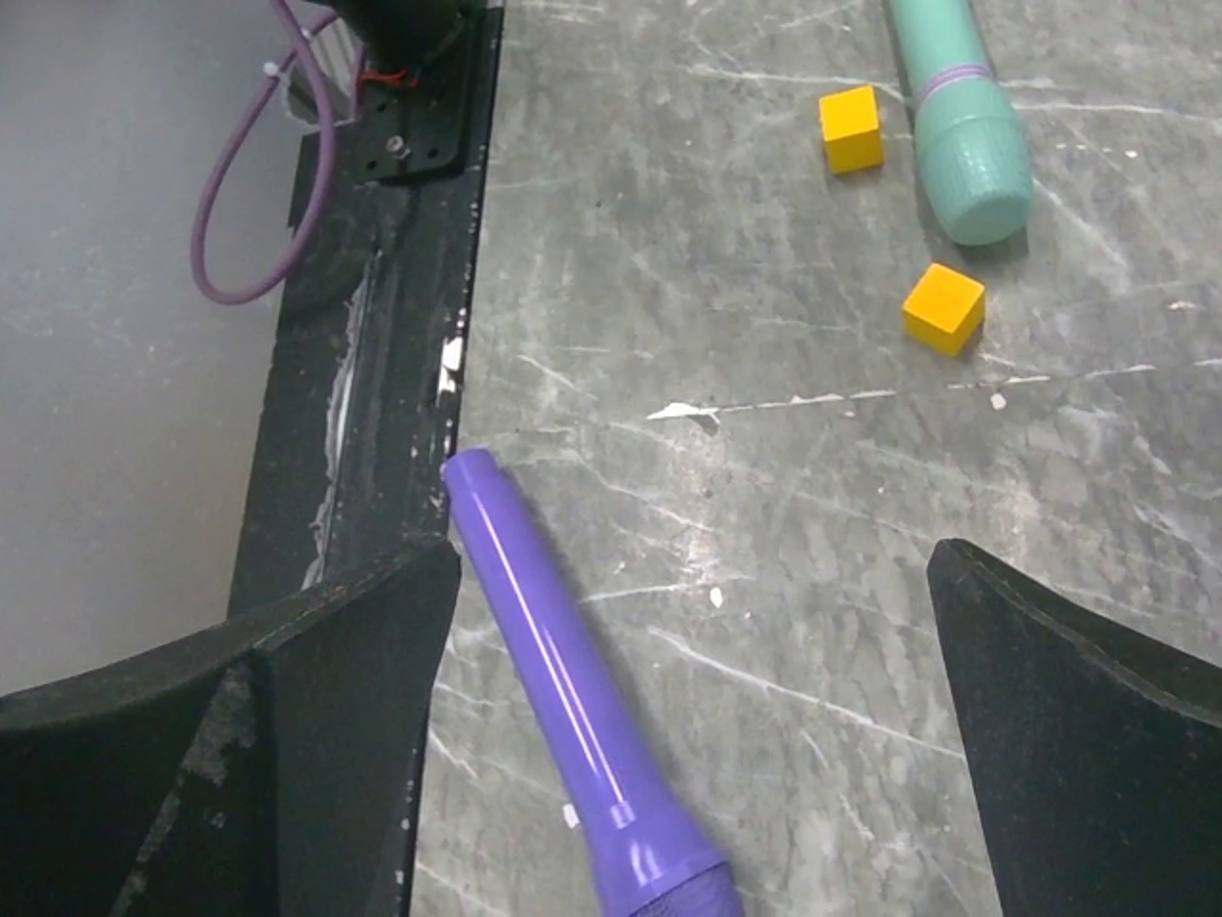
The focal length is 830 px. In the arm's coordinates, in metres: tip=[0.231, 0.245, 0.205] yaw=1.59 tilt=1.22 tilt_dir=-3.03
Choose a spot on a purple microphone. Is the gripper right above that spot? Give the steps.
Purple microphone: pixel (659, 868)
Spot straight below the gripper: (838, 661)
Offset right in the image ≈ -0.058 m
Offset up in the image ≈ -0.071 m
Image right, in the arm's axes = (cos(yaw), sin(yaw)) = (cos(1.59), sin(1.59)) = (-0.019, 1.000)
Image up, in the arm's axes = (-sin(yaw), cos(yaw)) = (-1.000, -0.019)
Move = offset right × image right + offset up × image up = -0.058 × (-0.019, 1.000) + (-0.071) × (-1.000, -0.019) = (0.072, -0.057) m
Goal = tip + move = (0.231, 0.245) + (0.072, -0.057) = (0.303, 0.188) m
Distance to move = √(0.072² + (-0.057)²) = 0.092 m
Lined up (within 0.02 m)? 0.092 ≥ 0.02, so no
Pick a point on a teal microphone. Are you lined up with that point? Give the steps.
Teal microphone: pixel (969, 132)
Spot straight below the gripper: (838, 661)
Offset right in the image ≈ 0.071 m
Offset up in the image ≈ 0.204 m
Image right, in the arm's axes = (cos(yaw), sin(yaw)) = (cos(1.59), sin(1.59)) = (-0.019, 1.000)
Image up, in the arm's axes = (-sin(yaw), cos(yaw)) = (-1.000, -0.019)
Move = offset right × image right + offset up × image up = 0.071 × (-0.019, 1.000) + 0.204 × (-1.000, -0.019) = (-0.205, 0.067) m
Goal = tip + move = (0.231, 0.245) + (-0.205, 0.067) = (0.026, 0.312) m
Distance to move = √((-0.205)² + 0.067²) = 0.216 m
Lined up (within 0.02 m)? 0.216 ≥ 0.02, so no
